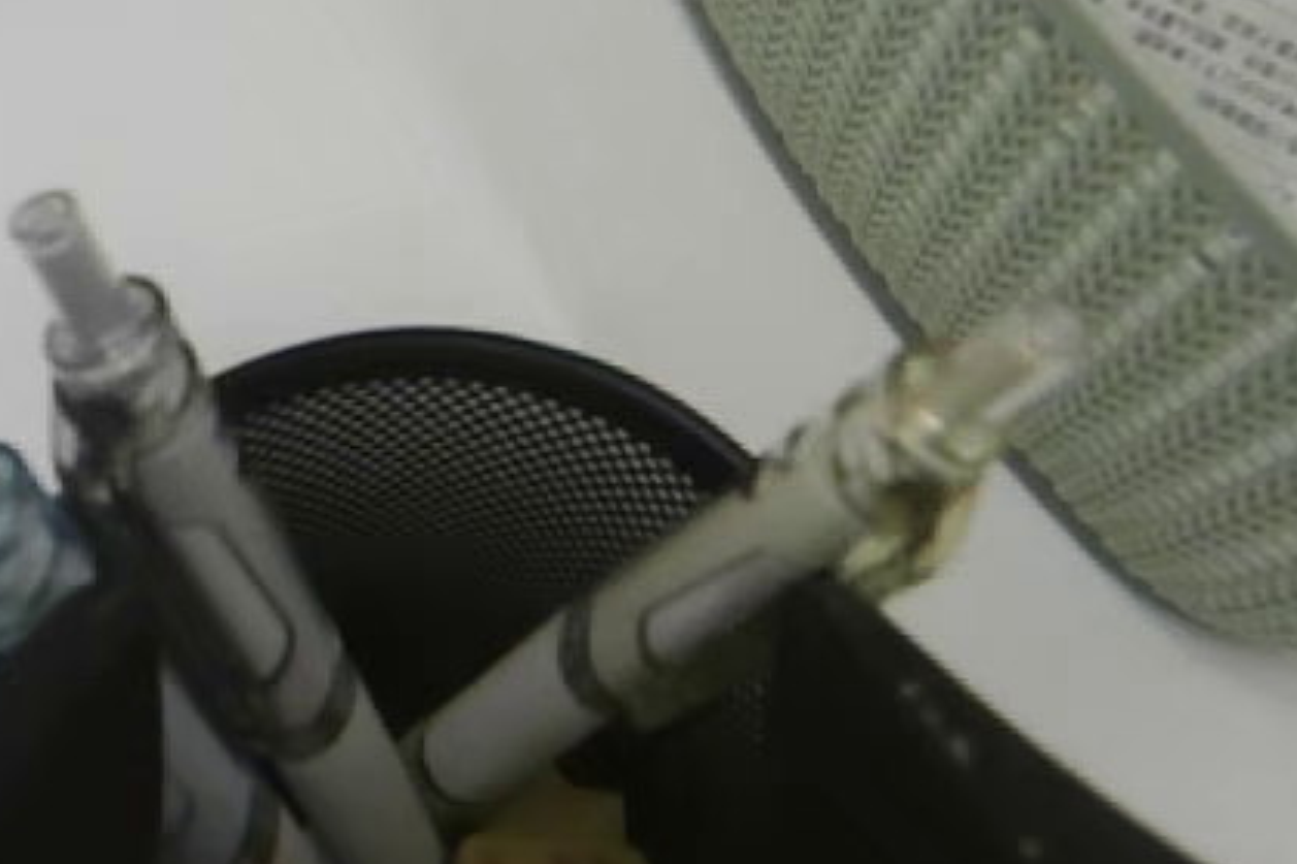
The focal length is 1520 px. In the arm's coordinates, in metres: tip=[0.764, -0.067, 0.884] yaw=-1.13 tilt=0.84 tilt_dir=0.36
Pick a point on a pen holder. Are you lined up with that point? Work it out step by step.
Pen holder: at (487, 493)
Where the gripper would land if lowered vertically: (419, 806)
Gap right in the image ≈ 0.006 m
Gap up in the image ≈ 0.030 m
Image right, in the arm's axes = (cos(yaw), sin(yaw)) = (cos(-1.13), sin(-1.13)) = (0.427, -0.904)
Image up, in the arm's axes = (-sin(yaw), cos(yaw)) = (0.904, 0.427)
Move = gap right × image right + gap up × image up = 0.006 × (0.427, -0.904) + 0.030 × (0.904, 0.427) = (0.030, 0.007) m
Goal = tip + move = (0.764, -0.067) + (0.030, 0.007) = (0.794, -0.060) m
Length of the move = √(0.030² + 0.007²) = 0.031 m
Lined up (within 0.02 m)? 0.031 ≥ 0.02, so no
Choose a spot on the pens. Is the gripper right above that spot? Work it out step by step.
Pens: at (255, 651)
Where the gripper would land if lowered vertically: (419, 806)
Gap right in the image ≈ -0.016 m
Gap up in the image ≈ 0.010 m
Image right, in the arm's axes = (cos(yaw), sin(yaw)) = (cos(-1.13), sin(-1.13)) = (0.427, -0.904)
Image up, in the arm's axes = (-sin(yaw), cos(yaw)) = (0.904, 0.427)
Move = gap right × image right + gap up × image up = -0.016 × (0.427, -0.904) + 0.010 × (0.904, 0.427) = (0.002, 0.019) m
Goal = tip + move = (0.764, -0.067) + (0.002, 0.019) = (0.766, -0.048) m
Length of the move = √(0.002² + 0.019²) = 0.019 m
Lined up (within 0.02 m)? 0.019 < 0.02, so yes
